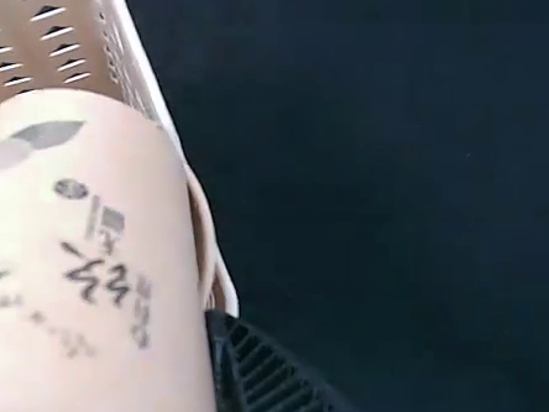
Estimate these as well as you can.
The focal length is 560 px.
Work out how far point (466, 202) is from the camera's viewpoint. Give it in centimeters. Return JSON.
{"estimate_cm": 33.9}
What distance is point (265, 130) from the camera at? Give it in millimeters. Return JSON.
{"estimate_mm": 322}
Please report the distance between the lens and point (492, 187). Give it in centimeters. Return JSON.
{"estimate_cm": 34.2}
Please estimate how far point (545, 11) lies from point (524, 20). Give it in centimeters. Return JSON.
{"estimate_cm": 1.5}
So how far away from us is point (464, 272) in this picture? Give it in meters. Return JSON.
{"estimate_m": 0.334}
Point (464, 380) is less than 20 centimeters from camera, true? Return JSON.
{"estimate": false}
